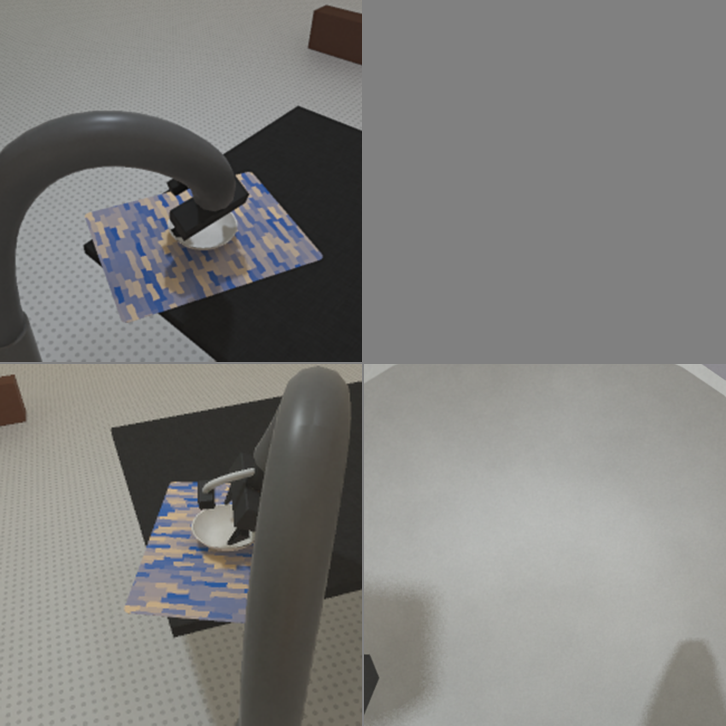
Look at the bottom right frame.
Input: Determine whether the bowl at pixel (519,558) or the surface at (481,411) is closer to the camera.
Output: The surface at (481,411).
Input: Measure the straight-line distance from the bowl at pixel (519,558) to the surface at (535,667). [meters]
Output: Roughly 0.033m in a straight line.
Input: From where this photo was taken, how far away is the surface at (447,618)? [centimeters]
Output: I'd say 10.8cm.
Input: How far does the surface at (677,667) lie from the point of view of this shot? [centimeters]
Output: 12.4cm or so.
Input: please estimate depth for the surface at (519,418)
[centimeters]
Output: Close to 9.6cm.
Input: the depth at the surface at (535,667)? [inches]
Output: It's about 4.6in away.
